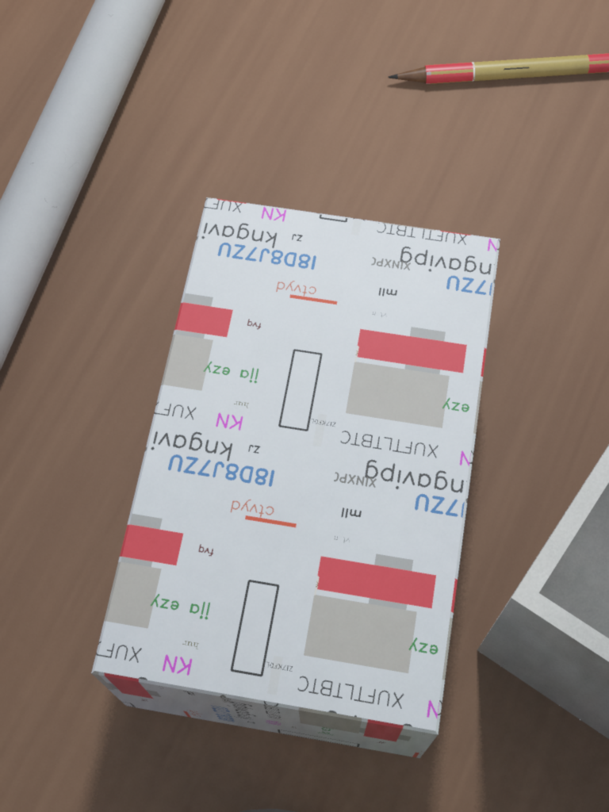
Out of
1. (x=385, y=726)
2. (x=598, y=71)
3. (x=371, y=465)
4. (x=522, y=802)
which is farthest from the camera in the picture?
(x=598, y=71)

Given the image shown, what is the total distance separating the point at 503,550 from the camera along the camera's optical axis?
0.395m

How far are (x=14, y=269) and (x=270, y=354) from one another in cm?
11.5

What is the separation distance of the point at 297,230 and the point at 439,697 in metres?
0.152

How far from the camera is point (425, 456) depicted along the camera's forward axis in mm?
341

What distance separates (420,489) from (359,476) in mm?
18

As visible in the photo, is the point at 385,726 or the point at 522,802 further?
the point at 522,802

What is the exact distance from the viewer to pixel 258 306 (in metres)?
0.361

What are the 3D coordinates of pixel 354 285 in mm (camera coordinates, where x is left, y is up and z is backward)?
(-16, 38, -363)

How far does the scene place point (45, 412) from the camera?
0.417m

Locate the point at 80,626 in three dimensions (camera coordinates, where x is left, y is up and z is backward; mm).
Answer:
(75, -74, -387)

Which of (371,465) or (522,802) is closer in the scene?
(371,465)

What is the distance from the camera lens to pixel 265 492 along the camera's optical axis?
1.107ft

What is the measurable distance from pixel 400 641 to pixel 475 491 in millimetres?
96

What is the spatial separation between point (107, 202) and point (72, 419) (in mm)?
92

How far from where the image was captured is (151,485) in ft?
1.111

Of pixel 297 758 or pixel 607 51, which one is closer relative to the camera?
pixel 297 758

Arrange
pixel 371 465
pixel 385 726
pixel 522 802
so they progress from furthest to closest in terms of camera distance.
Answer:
pixel 522 802 → pixel 371 465 → pixel 385 726

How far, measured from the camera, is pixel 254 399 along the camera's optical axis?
349 millimetres

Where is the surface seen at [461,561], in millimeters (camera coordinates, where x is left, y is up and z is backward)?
(-54, -53, -393)

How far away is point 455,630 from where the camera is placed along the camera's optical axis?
384 mm

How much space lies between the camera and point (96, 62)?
1.461 ft

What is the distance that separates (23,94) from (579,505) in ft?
0.943
